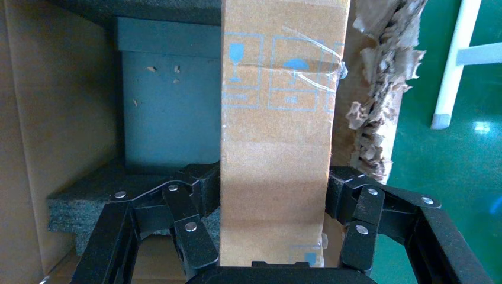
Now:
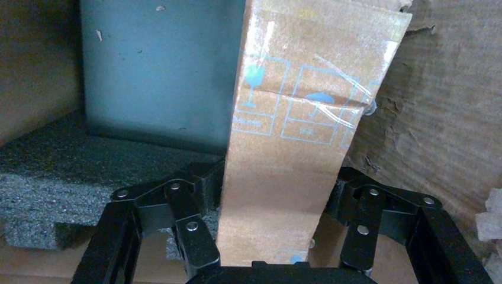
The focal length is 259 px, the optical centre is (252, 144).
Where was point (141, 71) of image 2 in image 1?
[164, 124]
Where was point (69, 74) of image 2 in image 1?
[113, 131]
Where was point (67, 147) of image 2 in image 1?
[114, 182]
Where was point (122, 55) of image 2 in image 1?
[151, 114]
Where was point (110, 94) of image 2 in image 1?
[143, 142]
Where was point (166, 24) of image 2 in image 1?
[180, 90]
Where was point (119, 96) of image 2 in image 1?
[149, 143]
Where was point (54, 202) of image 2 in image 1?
hidden
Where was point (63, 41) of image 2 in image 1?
[110, 108]
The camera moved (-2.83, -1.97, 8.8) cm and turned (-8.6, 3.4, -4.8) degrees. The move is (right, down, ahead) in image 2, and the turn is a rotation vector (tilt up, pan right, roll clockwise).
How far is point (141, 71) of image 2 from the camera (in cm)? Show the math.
Same point in image 1: (164, 124)
Lens distortion: small
Without the rotation = (164, 124) rotated by (8.6, -3.4, 4.8) degrees = (148, 75)
Parallax in x = 148 - 141 = 7 px, too small to triangulate
Estimated depth ~ 26.4 cm
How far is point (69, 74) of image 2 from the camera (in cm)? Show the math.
Same point in image 1: (113, 131)
Lens distortion: small
Without the rotation = (113, 131) rotated by (8.6, -3.4, 4.8) degrees = (92, 77)
Parallax in x = 92 - 69 = 23 px
Pixels from centre = 92 - 252 = -160 px
Depth = (focal length * move right - pixels from centre * move ahead) / parallax = (259 * (-2.83) - (-160) * 8.8) / 23 = (-732.97 - (-1408)) / 23 = 675.03 / 23 = 29.3 cm
